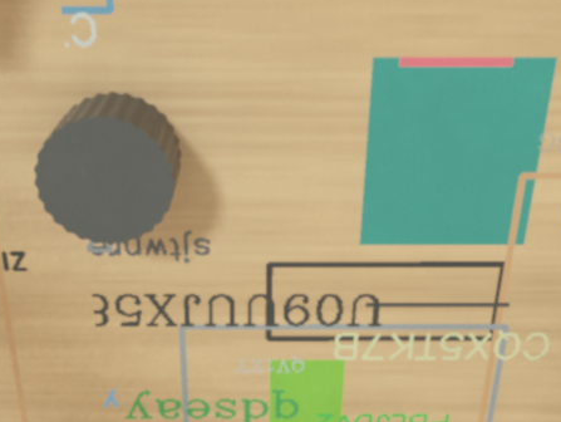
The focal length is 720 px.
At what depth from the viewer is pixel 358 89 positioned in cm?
24.0

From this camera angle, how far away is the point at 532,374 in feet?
0.960

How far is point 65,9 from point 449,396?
206mm

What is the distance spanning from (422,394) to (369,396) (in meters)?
0.021

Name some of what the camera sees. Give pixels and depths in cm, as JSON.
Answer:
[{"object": "cap", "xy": [109, 168], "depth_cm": 22.1}]

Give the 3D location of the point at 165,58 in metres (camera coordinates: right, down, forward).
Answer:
(-0.037, -0.049, 0.232)

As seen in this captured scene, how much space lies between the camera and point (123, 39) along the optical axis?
0.229m

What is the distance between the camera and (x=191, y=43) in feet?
0.757

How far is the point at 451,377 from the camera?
0.292 meters

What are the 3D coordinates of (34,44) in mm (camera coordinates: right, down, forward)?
(-79, -53, 229)

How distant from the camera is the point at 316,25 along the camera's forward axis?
0.230m

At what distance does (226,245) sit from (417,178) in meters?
0.072

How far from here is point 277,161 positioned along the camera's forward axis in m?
0.249

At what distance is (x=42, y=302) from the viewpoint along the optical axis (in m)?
0.270
